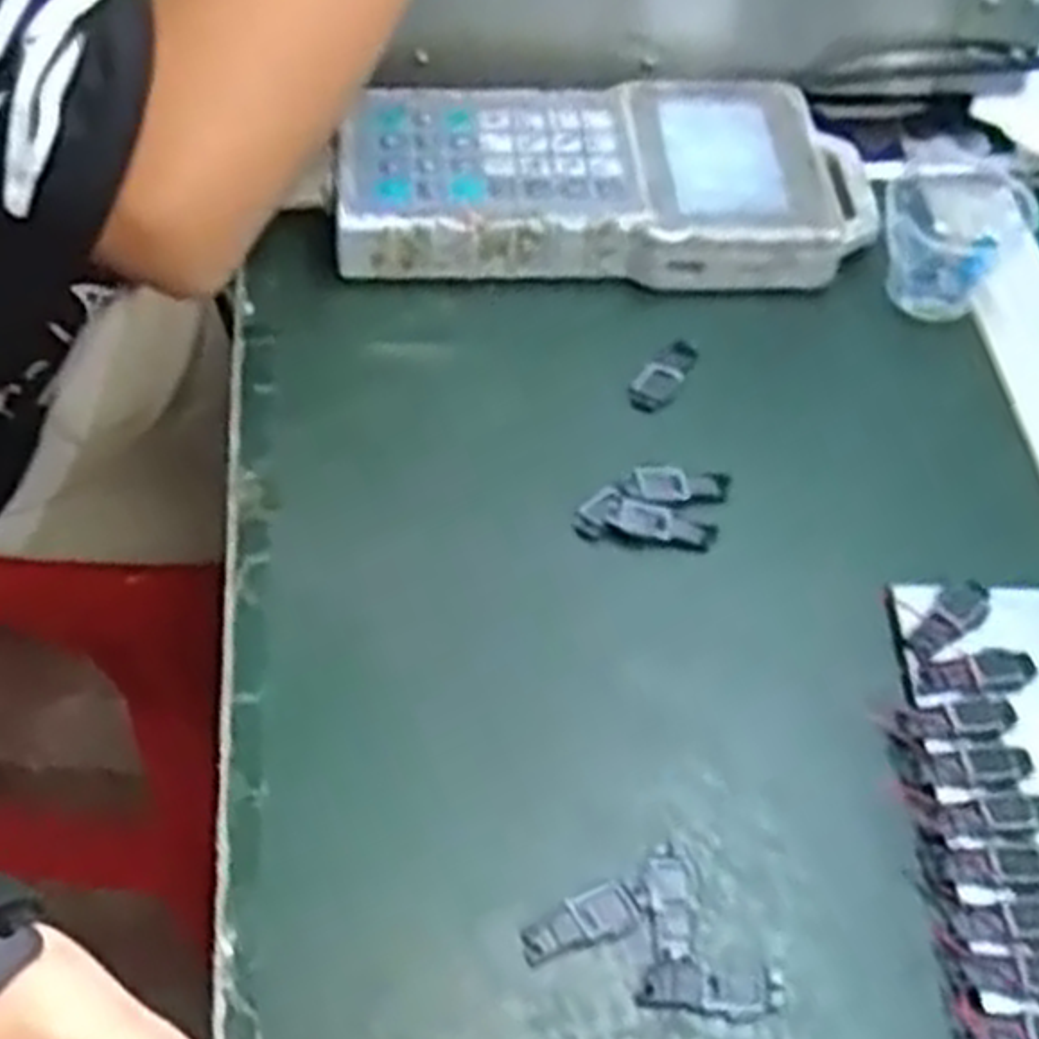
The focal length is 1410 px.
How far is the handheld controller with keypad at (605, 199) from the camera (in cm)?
59.4
